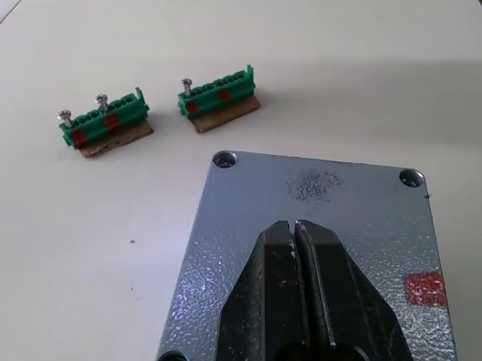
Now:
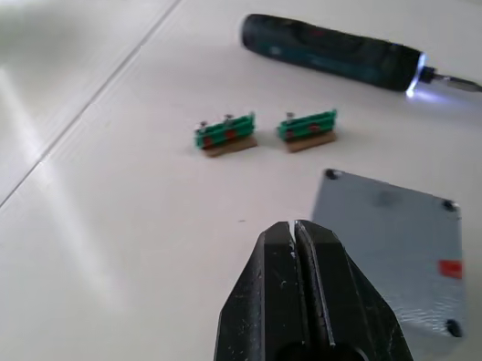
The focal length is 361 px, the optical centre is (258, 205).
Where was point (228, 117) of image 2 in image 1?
[102, 99]
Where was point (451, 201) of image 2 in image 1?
[412, 171]
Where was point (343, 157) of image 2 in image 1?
[270, 129]
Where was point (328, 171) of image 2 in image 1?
[219, 156]
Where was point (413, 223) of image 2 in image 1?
[359, 216]
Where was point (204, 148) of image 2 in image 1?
[77, 146]
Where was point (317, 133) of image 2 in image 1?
[232, 102]
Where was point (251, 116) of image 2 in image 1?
[138, 93]
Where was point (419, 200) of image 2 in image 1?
[365, 175]
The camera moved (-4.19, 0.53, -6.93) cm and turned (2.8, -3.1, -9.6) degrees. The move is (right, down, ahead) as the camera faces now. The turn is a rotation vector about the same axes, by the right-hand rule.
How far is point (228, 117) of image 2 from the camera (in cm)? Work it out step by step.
Match in image 1: (102, 99)
Lens distortion: small
With the camera's turn undone = (102, 99) rotated by (-2.8, 3.1, 9.6) degrees = (144, 98)
Parallax in x = 144 - 228 = -84 px
Pixels from centre = 144 - 258 = -114 px
Depth = (focal length * move right - pixels from centre * move ahead) / parallax = (361 * (-4.19) - (-114) * (-6.93)) / (-84) = (-1512.59 - 790.02) / (-84) = -2302.61 / (-84) = 27.4 cm
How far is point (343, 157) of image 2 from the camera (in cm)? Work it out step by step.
Match in image 1: (270, 129)
Lens distortion: small
With the camera's turn undone = (270, 129) rotated by (-2.8, 3.1, 9.6) degrees = (300, 152)
Parallax in x = 300 - 343 = -43 px
Pixels from centre = 300 - 258 = 42 px
Depth = (focal length * move right - pixels from centre * move ahead) / parallax = (361 * (-4.19) - 42 * (-6.93)) / (-43) = (-1512.59 - (-291.06)) / (-43) = -1221.53 / (-43) = 28.4 cm
